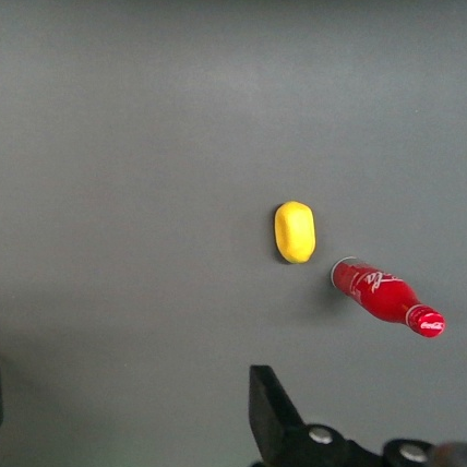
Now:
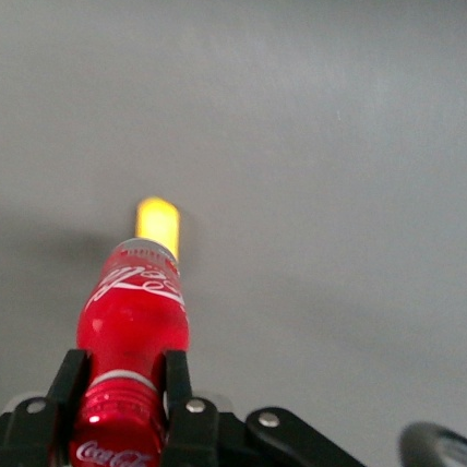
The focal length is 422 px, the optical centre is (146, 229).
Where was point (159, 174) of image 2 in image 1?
[283, 181]
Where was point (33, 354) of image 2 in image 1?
[198, 350]
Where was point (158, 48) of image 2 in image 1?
[268, 86]
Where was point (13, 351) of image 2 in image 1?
[182, 351]
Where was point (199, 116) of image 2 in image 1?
[307, 131]
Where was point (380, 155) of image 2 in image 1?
[451, 134]
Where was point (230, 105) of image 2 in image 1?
[330, 118]
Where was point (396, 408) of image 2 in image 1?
out of view
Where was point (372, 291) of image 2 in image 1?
[466, 242]
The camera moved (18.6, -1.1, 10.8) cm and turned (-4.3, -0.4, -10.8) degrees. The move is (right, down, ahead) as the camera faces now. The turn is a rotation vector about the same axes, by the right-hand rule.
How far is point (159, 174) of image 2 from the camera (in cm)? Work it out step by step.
In image 1: (283, 181)
Lens distortion: small
Corrected for the turn = (283, 181) rotated by (4.3, 0.4, 10.8) degrees = (297, 176)
Shift in x = 297 - 159 = 138 px
Pixels from centre = 297 - 146 = 151 px
Depth = (focal length * move right - pixels from centre * move ahead) / shift = (422 * 18.6 - 151 * 10.8) / 138 = (7849.2 - 1630.8) / 138 = 6218.4 / 138 = 45.1 cm
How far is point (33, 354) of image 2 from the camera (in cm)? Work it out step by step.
In image 1: (198, 350)
Lens distortion: small
Corrected for the turn = (198, 350) rotated by (4.3, 0.4, 10.8) degrees = (180, 324)
Shift in x = 180 - 33 = 147 px
Pixels from centre = 180 - 146 = 34 px
Depth = (focal length * move right - pixels from centre * move ahead) / shift = (422 * 18.6 - 34 * 10.8) / 147 = (7849.2 - 367.2) / 147 = 7482 / 147 = 50.9 cm
